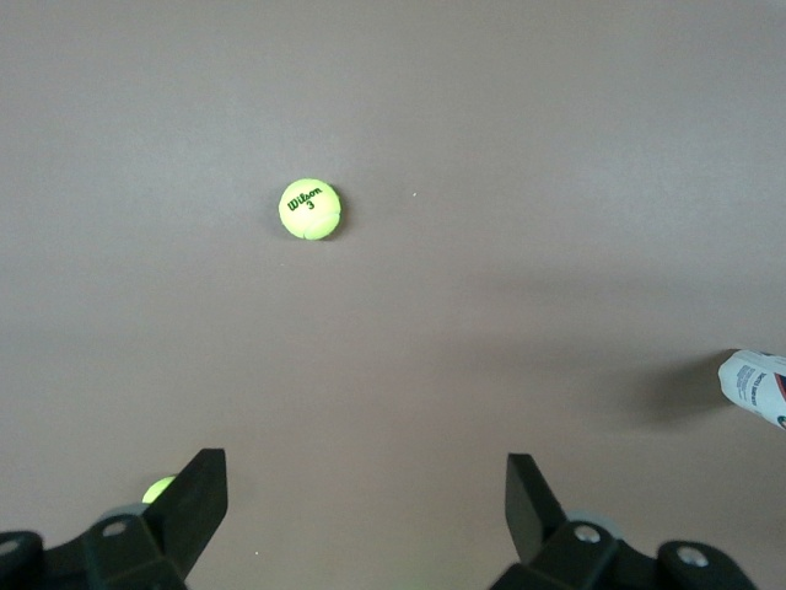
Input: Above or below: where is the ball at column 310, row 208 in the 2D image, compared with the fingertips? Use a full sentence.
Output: In the 2D image, the ball at column 310, row 208 is above the fingertips.
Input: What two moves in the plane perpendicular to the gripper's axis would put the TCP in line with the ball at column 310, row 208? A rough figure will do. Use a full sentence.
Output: In gripper coordinates, pointing the fingers straight at the ball at column 310, row 208 calls for a shift of 9 cm left and 13 cm up.
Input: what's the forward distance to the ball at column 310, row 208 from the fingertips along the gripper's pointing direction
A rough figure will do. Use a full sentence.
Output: Depth-wise, along the approach, the ball at column 310, row 208 lies in front of the fingers by 37 cm.
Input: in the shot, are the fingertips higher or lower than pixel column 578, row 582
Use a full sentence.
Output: The fingertips are higher in the shot.
